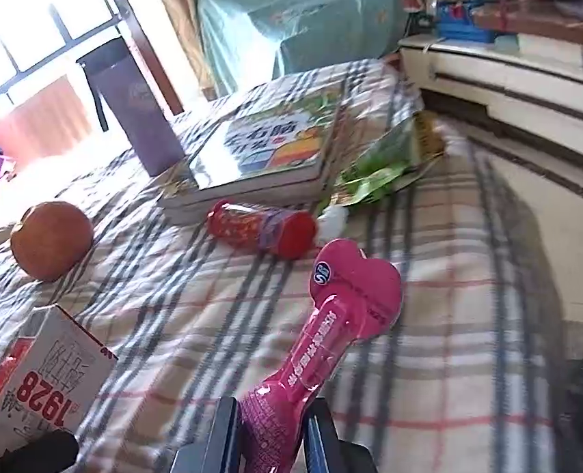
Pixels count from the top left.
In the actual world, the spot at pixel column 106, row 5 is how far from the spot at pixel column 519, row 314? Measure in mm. Approximately 4173 mm
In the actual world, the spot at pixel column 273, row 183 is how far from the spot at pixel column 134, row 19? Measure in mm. Approximately 2437 mm
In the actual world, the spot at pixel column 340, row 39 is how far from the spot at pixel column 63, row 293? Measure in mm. Approximately 1537 mm
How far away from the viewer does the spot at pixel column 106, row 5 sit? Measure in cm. Approximately 322.4 cm
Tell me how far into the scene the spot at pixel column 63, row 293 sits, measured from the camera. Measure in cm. Approximately 36.8 cm
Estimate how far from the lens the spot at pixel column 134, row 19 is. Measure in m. Approximately 2.191 m
